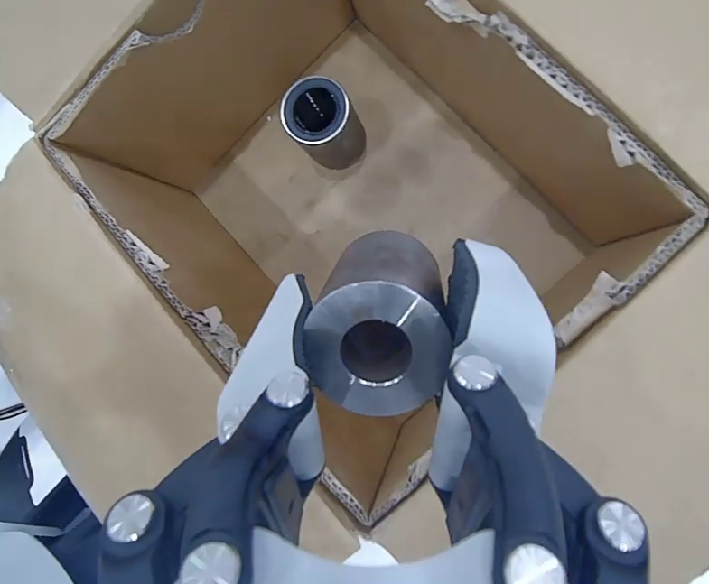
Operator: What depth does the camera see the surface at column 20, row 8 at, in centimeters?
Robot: 24.3
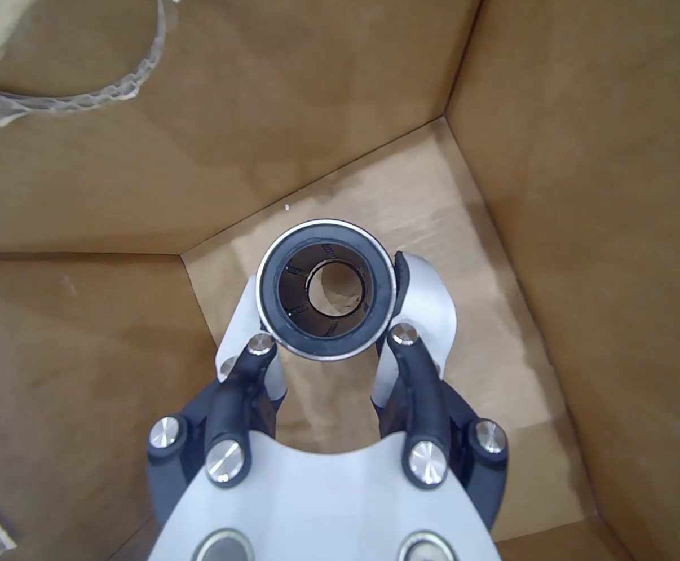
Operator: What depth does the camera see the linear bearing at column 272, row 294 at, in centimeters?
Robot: 9.5
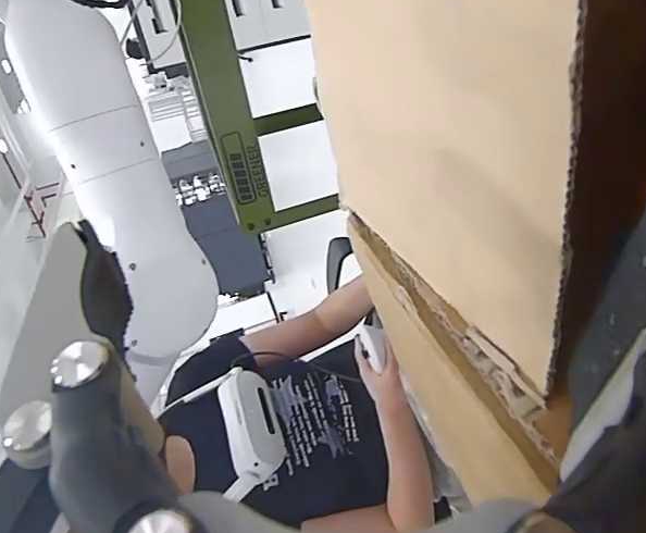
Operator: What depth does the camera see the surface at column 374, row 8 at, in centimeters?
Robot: 12.1
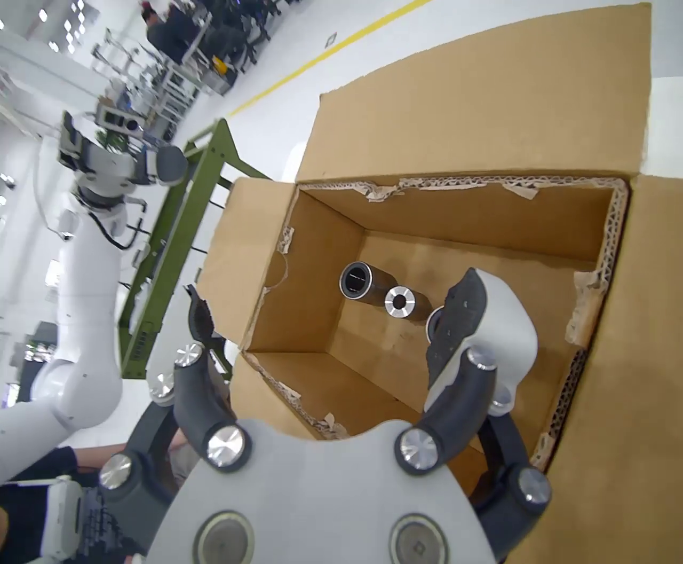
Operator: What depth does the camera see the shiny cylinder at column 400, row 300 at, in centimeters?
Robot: 31.3
